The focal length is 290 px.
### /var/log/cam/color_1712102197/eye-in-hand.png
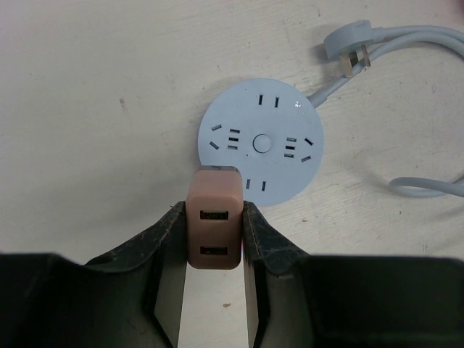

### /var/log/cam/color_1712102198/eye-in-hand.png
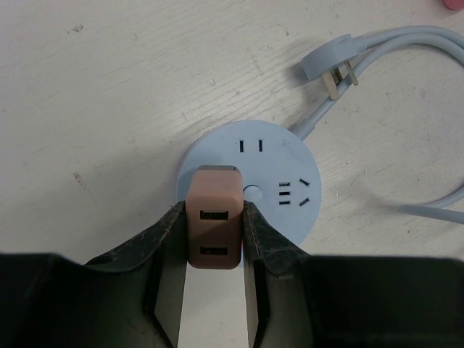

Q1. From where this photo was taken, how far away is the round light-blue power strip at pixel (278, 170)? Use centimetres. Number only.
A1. 19.1

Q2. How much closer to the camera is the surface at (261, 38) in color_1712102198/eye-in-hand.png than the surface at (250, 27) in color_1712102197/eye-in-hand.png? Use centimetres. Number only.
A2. 3.2

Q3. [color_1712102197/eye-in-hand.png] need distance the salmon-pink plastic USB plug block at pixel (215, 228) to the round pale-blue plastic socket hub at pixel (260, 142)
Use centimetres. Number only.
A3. 11.0

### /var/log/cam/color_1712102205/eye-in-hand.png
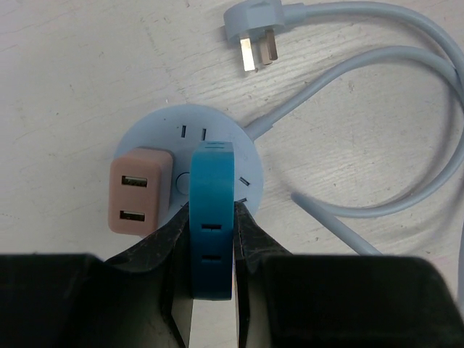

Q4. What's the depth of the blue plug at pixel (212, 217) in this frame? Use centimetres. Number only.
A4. 10.3

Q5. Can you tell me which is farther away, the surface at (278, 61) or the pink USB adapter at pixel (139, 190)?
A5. surface at (278, 61)

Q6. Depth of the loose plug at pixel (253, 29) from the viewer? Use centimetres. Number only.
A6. 16.5

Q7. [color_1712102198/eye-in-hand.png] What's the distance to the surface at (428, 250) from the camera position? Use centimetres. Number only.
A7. 25.4

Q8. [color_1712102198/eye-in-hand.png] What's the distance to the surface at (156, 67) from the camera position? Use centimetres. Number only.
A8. 19.9

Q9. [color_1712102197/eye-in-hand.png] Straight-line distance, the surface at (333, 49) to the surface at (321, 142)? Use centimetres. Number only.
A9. 7.5

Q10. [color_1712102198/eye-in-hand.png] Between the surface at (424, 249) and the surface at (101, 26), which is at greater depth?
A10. surface at (424, 249)

